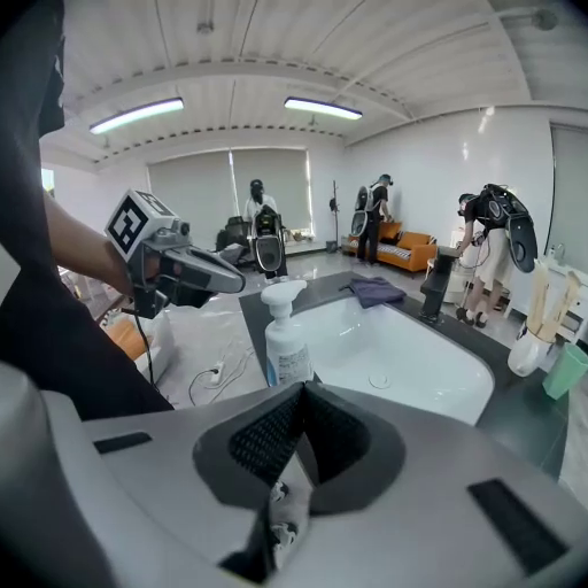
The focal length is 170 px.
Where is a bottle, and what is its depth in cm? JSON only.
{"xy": [284, 339], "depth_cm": 19.2}
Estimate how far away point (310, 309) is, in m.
0.501
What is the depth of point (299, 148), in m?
3.071
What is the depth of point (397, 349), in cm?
42.0
